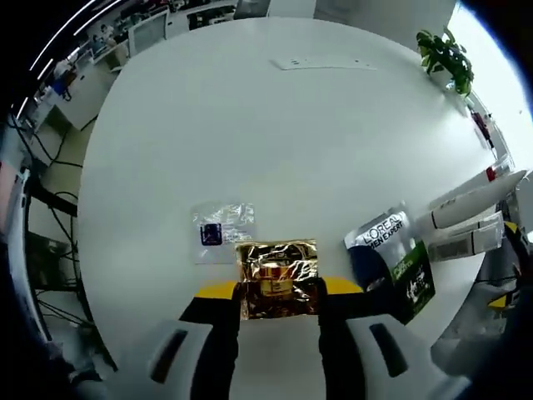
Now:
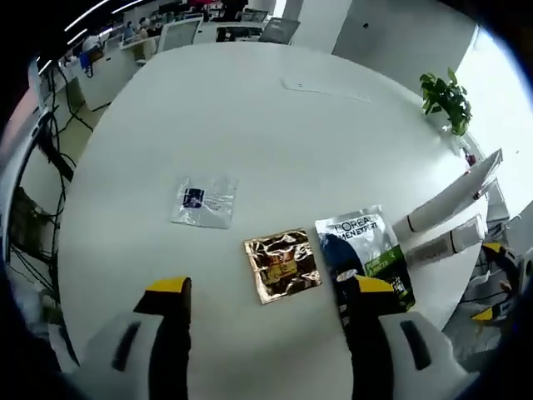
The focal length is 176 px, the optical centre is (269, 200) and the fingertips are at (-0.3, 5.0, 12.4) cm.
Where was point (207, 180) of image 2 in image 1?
[219, 209]
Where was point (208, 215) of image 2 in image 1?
[231, 250]
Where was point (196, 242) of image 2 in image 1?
[226, 278]
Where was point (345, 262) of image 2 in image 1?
[373, 272]
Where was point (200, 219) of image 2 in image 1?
[224, 255]
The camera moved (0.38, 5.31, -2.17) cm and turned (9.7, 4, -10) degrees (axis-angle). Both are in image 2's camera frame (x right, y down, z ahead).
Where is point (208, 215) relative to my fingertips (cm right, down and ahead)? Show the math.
Same point in image 1: (231, 250)
Lens distortion: small
Corrected for the turn = (231, 250) rotated by (-9.7, -4, 10) degrees = (203, 276)
Disparity in y = 276 − 215 = 61 px
Pixels from centre = 276 − 200 = 76 px
Depth = (focal length × move down − pixels from centre × move ahead) / disparity = (176 × 5.31 − 76 × (-2.17)) / 61 = (934.56 − (-164.92)) / 61 = 1099.48 / 61 = 18.0 cm
Right of the camera ≈ -6.5 cm
Down from the camera ≈ 1.6 cm
Offset = (right, down, depth) − fingertips = (-6.5, 1.6, 18.0) − (-0.3, 5.0, 12.4) = (-6.2, -3.4, 5.6) cm
Would closing now pinch that exact spot? no
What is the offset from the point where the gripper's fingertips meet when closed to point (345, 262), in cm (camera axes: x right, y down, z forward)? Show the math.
Same point in image 1: (373, 272)
Lens distortion: too large to triangulate
Depth by eye ≈ 16.3 cm
Right of the camera ≈ 7.9 cm
Down from the camera ≈ 6.6 cm
Offset = (right, down, depth) − fingertips = (7.9, 6.6, 16.3) − (-0.3, 5.0, 12.4) = (8.2, 1.6, 3.9) cm
Would closing now pinch that exact spot? no
